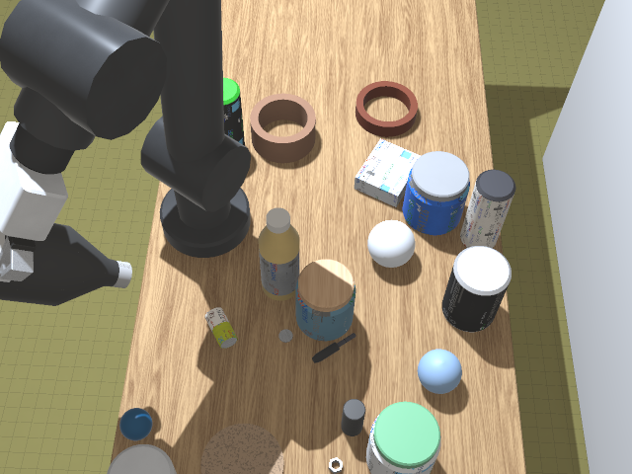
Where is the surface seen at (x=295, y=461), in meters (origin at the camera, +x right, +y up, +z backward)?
(-0.025, -0.278, -1.006)

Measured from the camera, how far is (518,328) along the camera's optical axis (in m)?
1.982

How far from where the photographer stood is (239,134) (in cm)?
122.3

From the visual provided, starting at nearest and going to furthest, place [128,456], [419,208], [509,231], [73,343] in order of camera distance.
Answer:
[128,456] → [419,208] → [73,343] → [509,231]

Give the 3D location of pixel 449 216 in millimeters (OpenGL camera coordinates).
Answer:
(189, 29, -1151)

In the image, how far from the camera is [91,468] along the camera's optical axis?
177.8 cm

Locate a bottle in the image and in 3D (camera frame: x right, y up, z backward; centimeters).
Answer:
[278, 256], at (-4.7, -2.4, -103.2)

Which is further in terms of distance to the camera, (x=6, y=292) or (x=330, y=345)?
(x=330, y=345)

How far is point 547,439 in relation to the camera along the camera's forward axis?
183.0 cm

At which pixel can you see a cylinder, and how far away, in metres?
(353, 417), 0.978 metres

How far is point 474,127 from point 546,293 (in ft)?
2.815

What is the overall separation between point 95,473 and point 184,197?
3.070ft

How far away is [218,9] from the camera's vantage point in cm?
87.5

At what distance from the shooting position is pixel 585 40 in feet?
8.310

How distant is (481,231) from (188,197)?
15.93 inches

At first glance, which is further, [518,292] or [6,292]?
[518,292]

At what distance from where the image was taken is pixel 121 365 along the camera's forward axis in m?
1.911

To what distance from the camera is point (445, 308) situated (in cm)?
110.1

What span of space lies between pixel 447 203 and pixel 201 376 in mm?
407
